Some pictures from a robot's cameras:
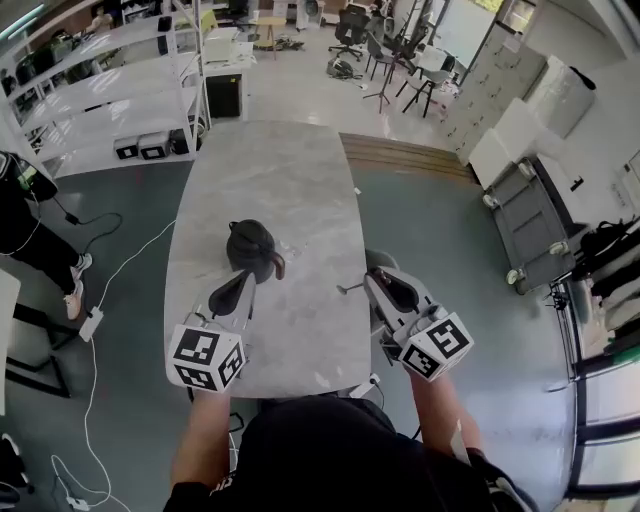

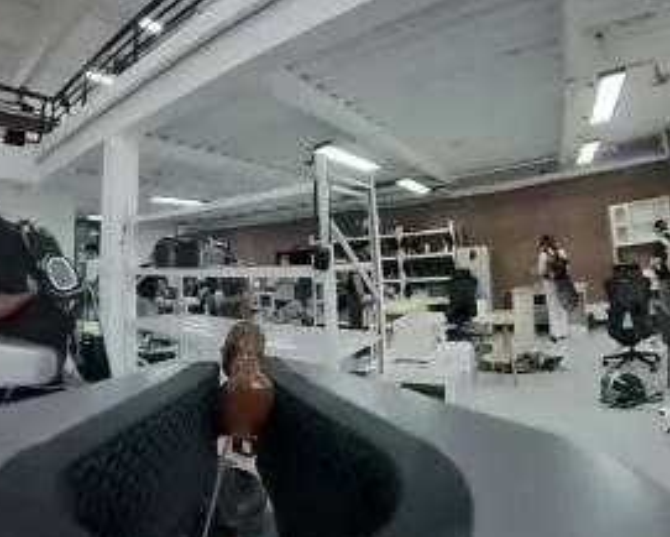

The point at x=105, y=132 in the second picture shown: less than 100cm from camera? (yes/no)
no
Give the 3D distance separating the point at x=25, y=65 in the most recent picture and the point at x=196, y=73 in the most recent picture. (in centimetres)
604cm
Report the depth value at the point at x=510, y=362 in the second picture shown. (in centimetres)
408cm
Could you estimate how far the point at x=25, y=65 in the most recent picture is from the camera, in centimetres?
469cm
